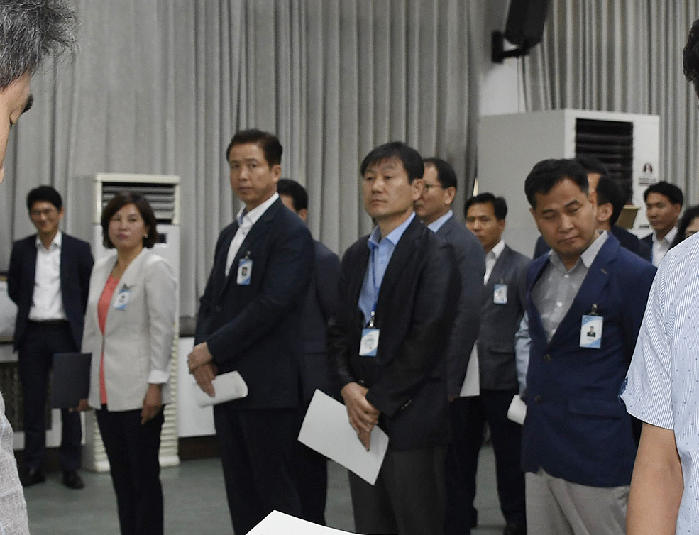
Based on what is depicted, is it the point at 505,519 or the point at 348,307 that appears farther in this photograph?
the point at 505,519

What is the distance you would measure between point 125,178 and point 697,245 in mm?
6250

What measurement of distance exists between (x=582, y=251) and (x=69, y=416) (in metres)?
4.61

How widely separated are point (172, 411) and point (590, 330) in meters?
4.97

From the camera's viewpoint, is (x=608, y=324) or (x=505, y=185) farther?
(x=505, y=185)

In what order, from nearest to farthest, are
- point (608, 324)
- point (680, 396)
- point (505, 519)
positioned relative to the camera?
point (680, 396), point (608, 324), point (505, 519)

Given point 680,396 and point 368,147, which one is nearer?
point 680,396

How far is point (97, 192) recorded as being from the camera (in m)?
7.74

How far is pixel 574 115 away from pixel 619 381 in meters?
5.63

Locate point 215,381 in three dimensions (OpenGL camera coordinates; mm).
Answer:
(-482, -409, -4575)

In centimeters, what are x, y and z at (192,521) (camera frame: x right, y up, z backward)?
(-79, -127, -633)

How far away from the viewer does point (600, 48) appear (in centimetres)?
1019

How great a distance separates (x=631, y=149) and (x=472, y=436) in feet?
13.9

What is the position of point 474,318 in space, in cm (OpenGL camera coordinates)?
(48, -20, -492)

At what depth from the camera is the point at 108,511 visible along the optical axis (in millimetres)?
6570

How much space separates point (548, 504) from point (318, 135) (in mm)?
5468

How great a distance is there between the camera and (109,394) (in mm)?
5071

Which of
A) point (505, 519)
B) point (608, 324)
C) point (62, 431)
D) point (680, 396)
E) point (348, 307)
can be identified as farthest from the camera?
point (62, 431)

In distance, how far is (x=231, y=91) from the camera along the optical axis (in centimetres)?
845

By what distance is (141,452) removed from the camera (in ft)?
16.5

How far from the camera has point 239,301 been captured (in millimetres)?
4653

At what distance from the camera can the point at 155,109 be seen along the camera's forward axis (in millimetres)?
8179

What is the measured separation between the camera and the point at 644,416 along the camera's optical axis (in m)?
1.76
